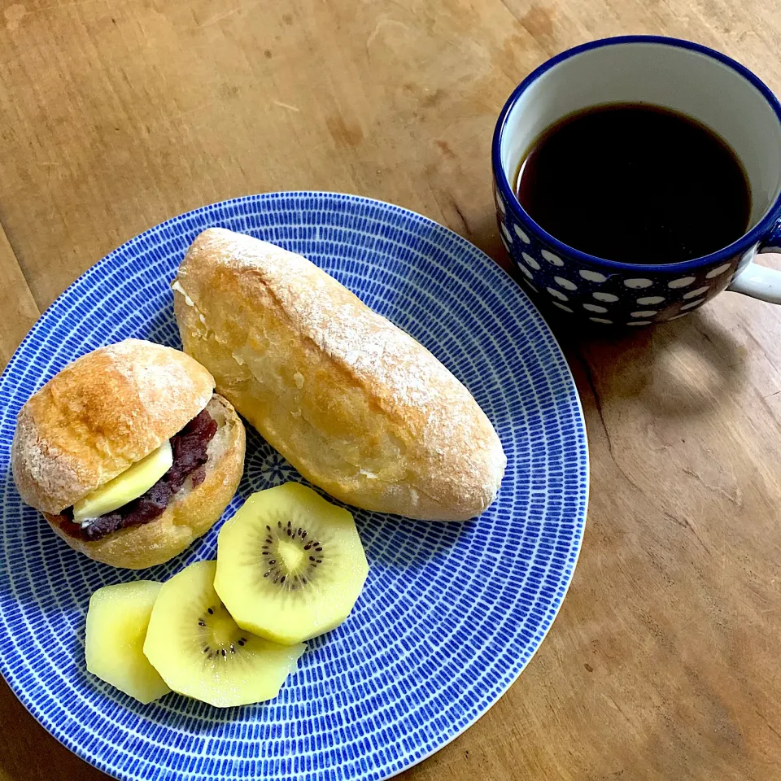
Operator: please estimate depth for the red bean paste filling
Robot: About 14.3 inches
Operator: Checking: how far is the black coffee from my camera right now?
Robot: About 14.5 inches
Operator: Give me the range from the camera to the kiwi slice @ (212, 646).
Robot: About 14.2 inches
